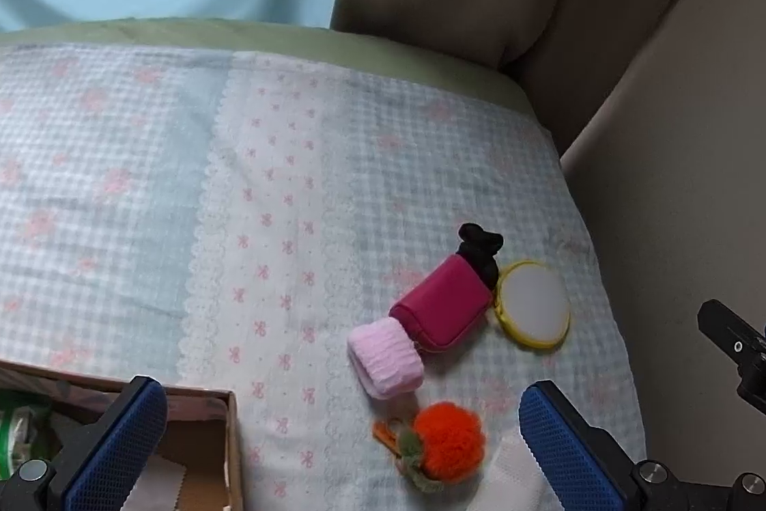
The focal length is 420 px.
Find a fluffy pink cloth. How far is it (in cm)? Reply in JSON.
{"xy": [384, 357], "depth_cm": 36.3}
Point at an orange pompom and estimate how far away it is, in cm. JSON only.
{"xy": [448, 431], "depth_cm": 33.1}
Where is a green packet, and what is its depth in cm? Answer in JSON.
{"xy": [20, 416], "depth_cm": 26.7}
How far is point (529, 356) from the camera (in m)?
0.441
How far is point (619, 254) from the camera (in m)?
0.672
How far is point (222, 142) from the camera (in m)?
0.494
